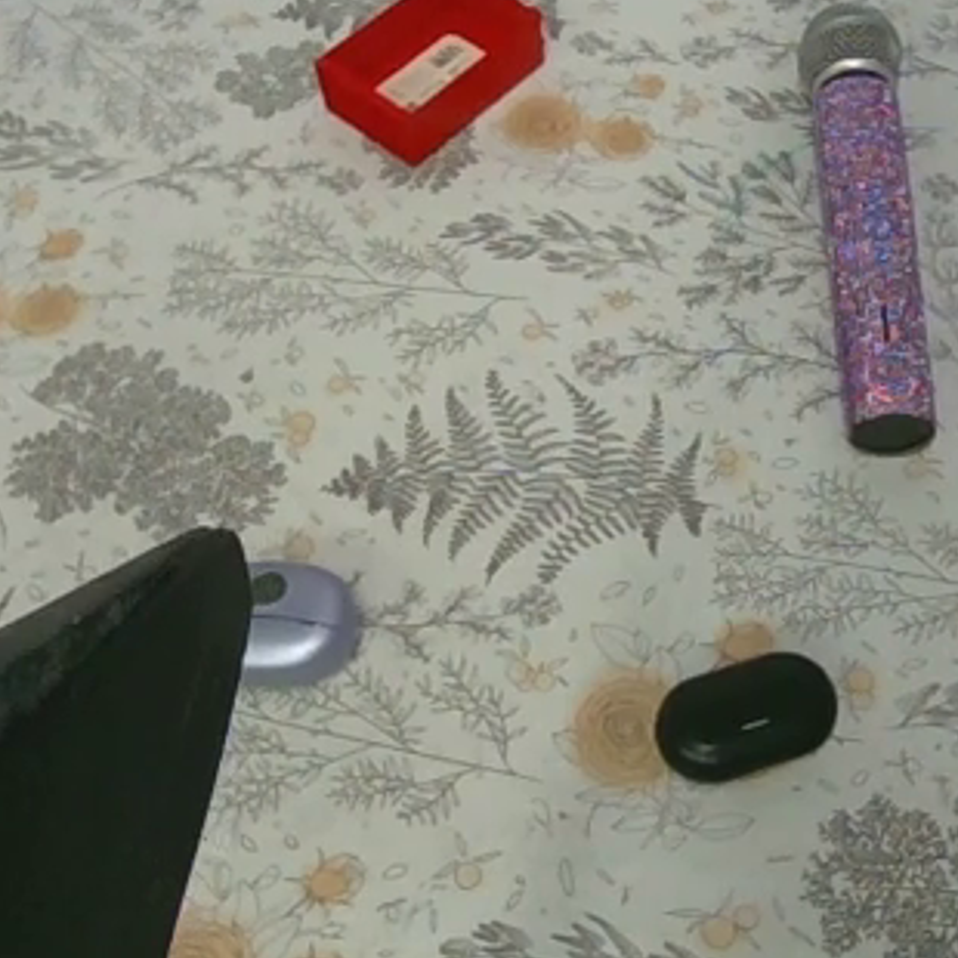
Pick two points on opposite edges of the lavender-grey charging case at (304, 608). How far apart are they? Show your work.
True size ≈ 4.4 cm
Endpoints: (298, 685), (308, 565)
Size in pixels = √((308 - 298)² + (685 - 565)²) = 120 px
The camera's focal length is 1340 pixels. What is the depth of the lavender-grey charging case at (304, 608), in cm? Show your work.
Depth = focal length · true size / size in pixels = 1340 · 4.4 / 120 = 49.1 cm
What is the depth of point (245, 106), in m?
0.682
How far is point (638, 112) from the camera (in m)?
0.672
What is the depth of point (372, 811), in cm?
48.3
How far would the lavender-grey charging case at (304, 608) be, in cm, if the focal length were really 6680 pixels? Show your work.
Depth = focal length · true size / size in pixels = 6680 · 4.4 / 120 = 244.9 cm
